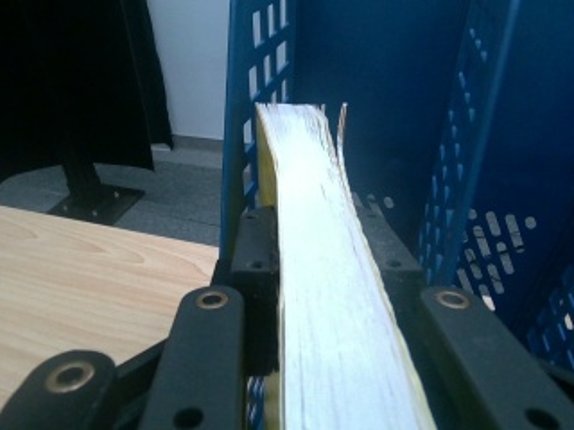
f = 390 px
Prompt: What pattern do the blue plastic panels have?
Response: They have rows of small cut-out holes, some squarish and some rounded slots.

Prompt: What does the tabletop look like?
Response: It is a light-coloured surface with a wood-grain look.

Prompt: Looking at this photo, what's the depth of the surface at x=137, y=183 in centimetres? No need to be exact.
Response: The surface at x=137, y=183 sits about 172 cm away.

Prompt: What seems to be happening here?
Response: A gripper is holding a book at a blue plastic holder, seemingly to put it in or take it out.

